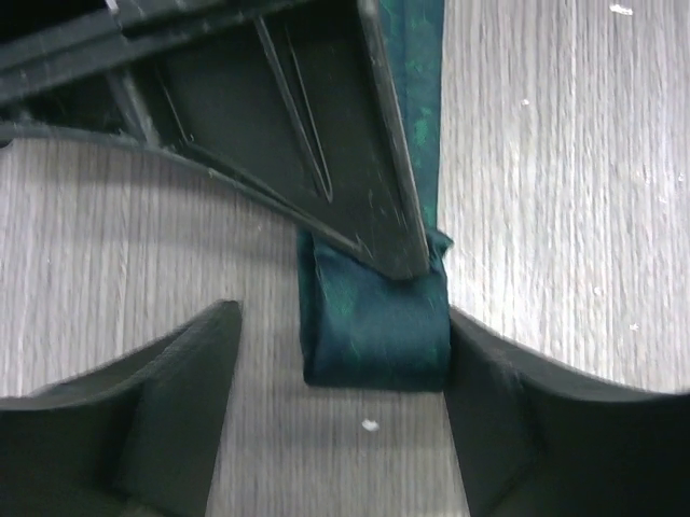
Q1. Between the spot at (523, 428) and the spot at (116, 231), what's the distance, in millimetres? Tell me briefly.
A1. Roughly 148mm.

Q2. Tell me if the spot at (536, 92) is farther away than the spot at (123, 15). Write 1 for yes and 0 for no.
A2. 1

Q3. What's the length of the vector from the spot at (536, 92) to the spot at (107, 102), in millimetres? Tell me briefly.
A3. About 148mm apart.

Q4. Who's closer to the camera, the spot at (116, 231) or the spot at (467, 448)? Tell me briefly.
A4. The nearer one is the spot at (467, 448).

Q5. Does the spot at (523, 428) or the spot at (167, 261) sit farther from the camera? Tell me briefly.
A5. The farther one is the spot at (167, 261).

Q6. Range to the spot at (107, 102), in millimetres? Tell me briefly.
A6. About 99mm from the camera.

